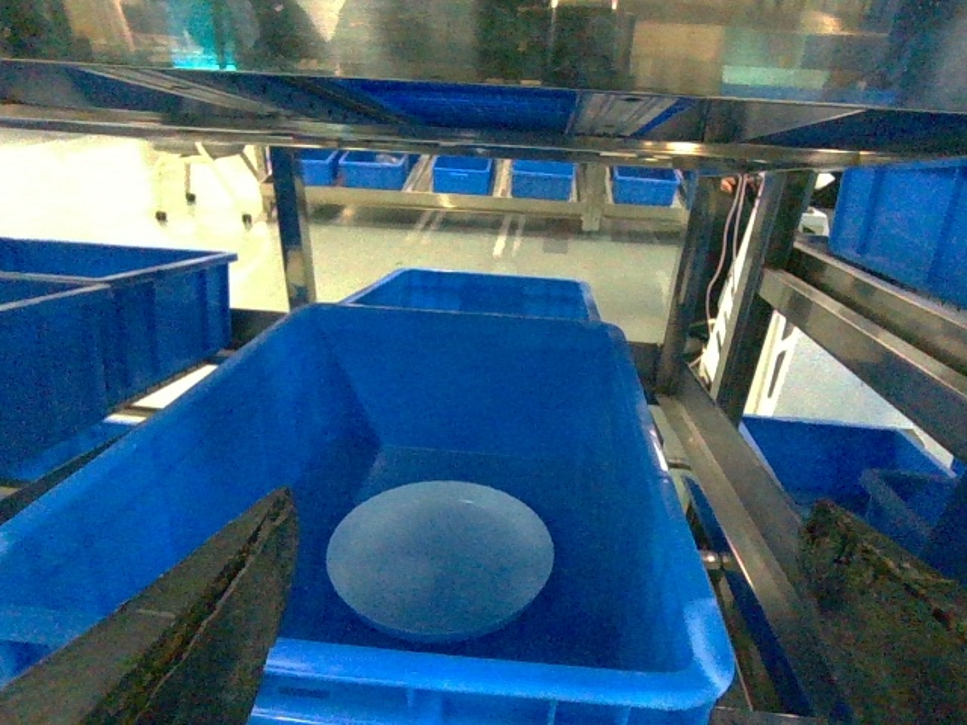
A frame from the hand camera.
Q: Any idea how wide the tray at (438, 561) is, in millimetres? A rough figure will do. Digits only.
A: 186
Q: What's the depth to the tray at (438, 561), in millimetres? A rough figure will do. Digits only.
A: 518
